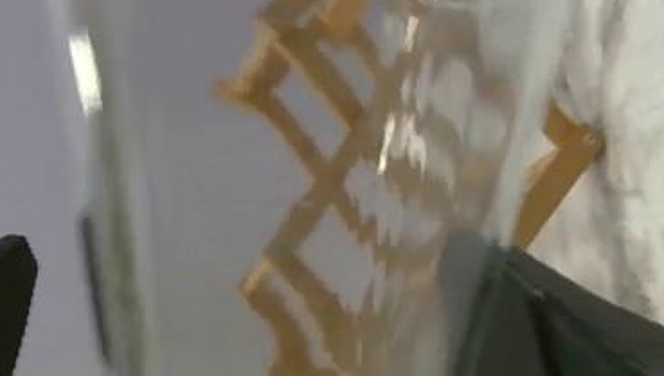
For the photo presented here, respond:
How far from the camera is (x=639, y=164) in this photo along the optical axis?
1.614 feet

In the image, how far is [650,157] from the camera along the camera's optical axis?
48.2 cm

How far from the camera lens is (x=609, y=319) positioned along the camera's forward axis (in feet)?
0.341

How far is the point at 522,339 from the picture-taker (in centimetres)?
11.7

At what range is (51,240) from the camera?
0.685 meters

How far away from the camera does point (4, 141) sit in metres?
0.711

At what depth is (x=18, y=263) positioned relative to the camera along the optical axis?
0.453ft

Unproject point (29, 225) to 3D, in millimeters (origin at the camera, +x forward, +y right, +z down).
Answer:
(685, -272, 34)

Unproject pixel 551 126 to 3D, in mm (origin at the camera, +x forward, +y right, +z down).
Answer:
(528, 145, -41)

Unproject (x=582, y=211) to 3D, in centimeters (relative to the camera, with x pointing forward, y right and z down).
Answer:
(54.9, 17.1, 1.5)

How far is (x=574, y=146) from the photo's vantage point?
514mm

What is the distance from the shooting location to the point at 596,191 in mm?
534
